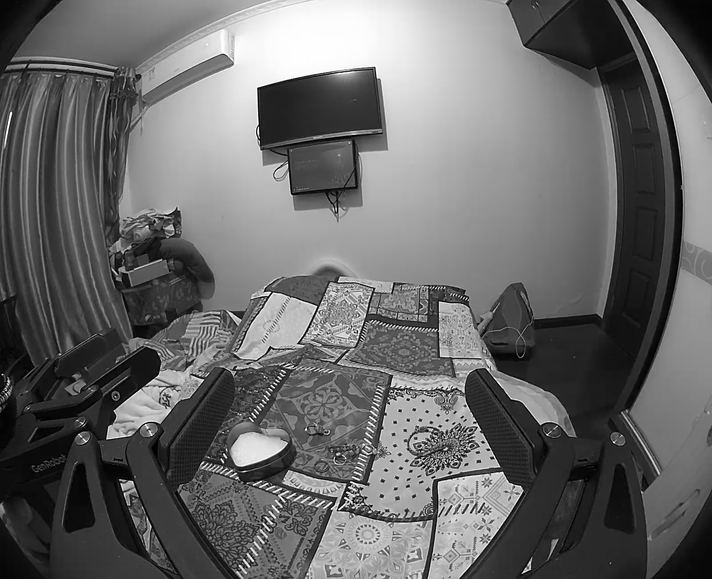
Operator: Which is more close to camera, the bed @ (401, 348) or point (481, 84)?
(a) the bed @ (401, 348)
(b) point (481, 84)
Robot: (a) the bed @ (401, 348)
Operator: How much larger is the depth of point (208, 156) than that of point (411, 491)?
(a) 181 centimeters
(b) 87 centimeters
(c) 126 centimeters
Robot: (c) 126 centimeters
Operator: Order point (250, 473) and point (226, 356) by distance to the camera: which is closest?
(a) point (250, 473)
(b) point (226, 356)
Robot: (a) point (250, 473)
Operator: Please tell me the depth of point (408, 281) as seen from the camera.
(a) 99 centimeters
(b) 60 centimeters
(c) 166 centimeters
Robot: (c) 166 centimeters
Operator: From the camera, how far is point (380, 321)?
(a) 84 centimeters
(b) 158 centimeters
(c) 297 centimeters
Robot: (a) 84 centimeters
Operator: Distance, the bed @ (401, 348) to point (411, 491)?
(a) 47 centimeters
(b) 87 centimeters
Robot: (a) 47 centimeters
